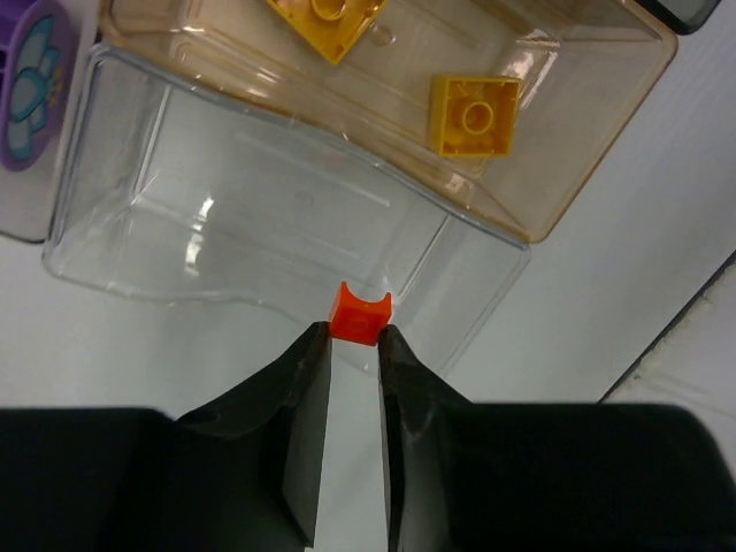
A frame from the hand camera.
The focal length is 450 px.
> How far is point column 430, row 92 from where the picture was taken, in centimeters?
19.8 centimeters
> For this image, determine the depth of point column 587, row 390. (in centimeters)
30.6 centimeters
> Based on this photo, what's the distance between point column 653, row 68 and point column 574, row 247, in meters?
0.118 meters
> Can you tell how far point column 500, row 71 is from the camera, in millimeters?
198 millimeters
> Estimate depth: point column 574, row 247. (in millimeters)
249 millimeters
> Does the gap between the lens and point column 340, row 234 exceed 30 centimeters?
no
